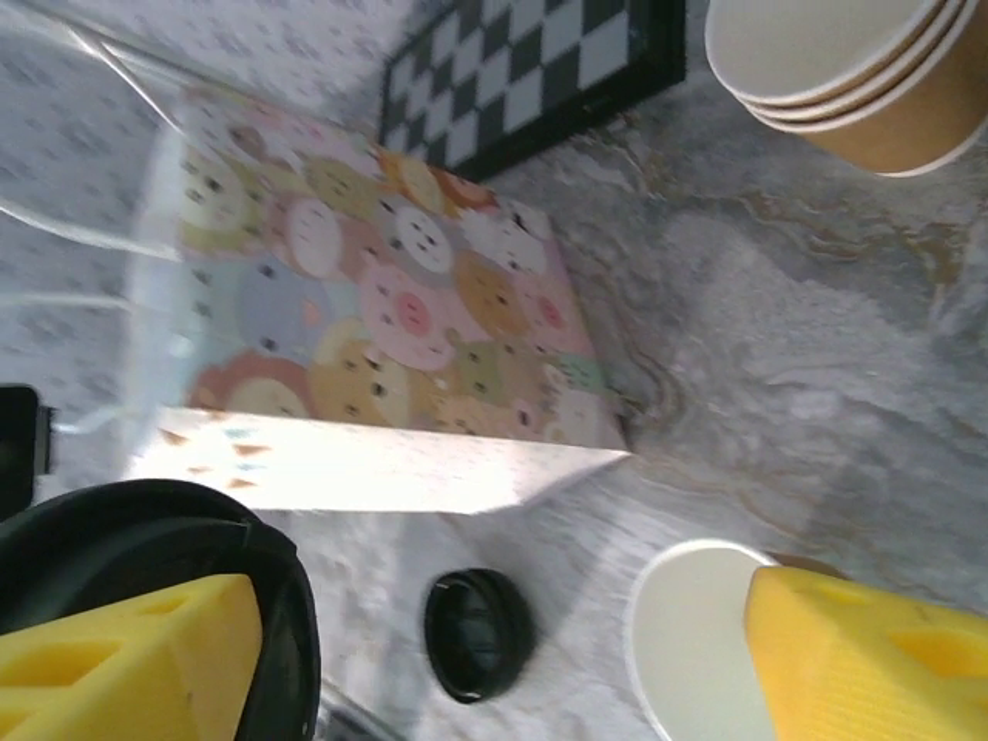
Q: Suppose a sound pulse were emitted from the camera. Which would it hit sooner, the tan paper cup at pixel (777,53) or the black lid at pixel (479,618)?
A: the tan paper cup
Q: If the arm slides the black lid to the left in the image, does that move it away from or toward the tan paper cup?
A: away from
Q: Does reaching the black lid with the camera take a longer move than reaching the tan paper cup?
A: yes
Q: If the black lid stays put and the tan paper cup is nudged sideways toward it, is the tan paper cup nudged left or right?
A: left
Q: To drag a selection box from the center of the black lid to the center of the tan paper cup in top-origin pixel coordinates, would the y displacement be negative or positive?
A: negative
